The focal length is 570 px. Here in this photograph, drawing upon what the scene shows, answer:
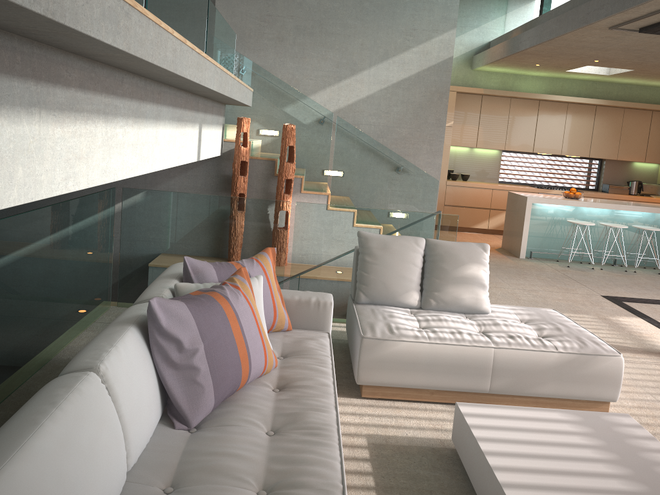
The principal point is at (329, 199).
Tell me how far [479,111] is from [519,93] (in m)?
0.74

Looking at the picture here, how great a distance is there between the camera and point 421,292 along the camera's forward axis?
4086mm

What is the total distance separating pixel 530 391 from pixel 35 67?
306 centimetres

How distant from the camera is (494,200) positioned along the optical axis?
33.5 feet

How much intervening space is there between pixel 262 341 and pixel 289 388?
25 centimetres

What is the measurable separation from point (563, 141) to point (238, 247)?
25.4ft

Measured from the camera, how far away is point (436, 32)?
7845 millimetres

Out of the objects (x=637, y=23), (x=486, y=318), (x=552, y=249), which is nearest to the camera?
(x=486, y=318)

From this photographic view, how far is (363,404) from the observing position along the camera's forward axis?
3314 mm

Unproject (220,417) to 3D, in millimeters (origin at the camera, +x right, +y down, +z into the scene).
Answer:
(-432, 856, 2241)

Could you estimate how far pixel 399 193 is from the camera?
22.1ft

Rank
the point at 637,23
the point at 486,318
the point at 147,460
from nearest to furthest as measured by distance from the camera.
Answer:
the point at 147,460 → the point at 486,318 → the point at 637,23

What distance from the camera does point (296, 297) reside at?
3.34 meters

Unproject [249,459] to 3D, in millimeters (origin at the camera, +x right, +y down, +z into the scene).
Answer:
(-279, 896, 1966)

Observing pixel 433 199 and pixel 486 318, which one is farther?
pixel 433 199

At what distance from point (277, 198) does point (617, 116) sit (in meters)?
7.16

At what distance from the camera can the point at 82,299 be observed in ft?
13.1

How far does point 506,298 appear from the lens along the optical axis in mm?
5978

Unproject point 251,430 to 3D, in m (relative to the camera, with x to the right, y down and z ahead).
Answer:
(-0.30, 0.88, 2.17)

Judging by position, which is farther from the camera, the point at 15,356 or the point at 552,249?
the point at 552,249

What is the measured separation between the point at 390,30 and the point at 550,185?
5068 millimetres

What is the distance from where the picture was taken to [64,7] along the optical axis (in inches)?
61.4

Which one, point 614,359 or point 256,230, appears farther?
point 256,230
